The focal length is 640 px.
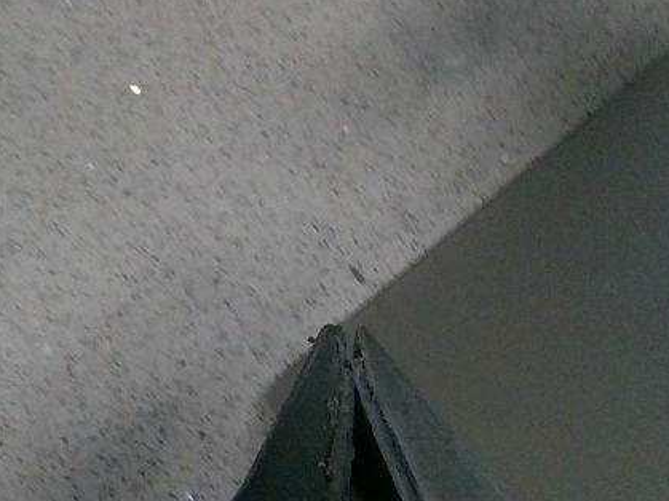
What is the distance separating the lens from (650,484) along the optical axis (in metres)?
0.243

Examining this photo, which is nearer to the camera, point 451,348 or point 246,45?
point 451,348

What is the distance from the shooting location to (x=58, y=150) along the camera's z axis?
282 millimetres

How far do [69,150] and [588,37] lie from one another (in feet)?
0.835

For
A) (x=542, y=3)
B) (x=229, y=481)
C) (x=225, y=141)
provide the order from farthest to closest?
(x=542, y=3), (x=225, y=141), (x=229, y=481)

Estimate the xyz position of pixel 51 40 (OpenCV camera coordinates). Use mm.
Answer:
(-141, -105, 304)

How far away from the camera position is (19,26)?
306 millimetres

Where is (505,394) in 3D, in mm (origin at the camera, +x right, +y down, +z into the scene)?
(65, 55, 251)

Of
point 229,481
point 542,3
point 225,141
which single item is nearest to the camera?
point 229,481

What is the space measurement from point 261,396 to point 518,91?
0.183 m

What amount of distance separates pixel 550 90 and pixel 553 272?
92 mm

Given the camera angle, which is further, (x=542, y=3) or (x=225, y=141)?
(x=542, y=3)

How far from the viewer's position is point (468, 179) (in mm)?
288

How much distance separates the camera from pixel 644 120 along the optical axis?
0.300 meters

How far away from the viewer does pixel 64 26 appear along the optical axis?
30.7 centimetres

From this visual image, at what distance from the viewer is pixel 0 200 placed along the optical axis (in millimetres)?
272

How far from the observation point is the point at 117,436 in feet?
0.790

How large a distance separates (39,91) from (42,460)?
170 mm

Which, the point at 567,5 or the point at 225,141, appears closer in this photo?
the point at 225,141

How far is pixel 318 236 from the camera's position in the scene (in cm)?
27.4

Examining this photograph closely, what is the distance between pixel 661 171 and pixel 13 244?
285 mm

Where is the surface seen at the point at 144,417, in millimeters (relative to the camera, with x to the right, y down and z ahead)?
(-74, 65, 244)

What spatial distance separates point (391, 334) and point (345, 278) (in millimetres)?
30
